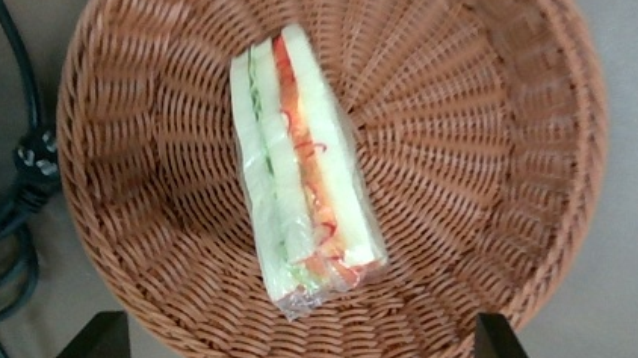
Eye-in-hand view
Query: how much do we shift the wrist sideways to center the fingers on the round reddish-brown wicker basket at pixel (466, 65)
Result: Probably 8.2 cm to the right.
Query: What's the planar correction from the current tool axis to the sandwich at pixel (301, 179)?
Result: Needs 1.0 cm to the left and 1.3 cm up to point at the sandwich at pixel (301, 179).
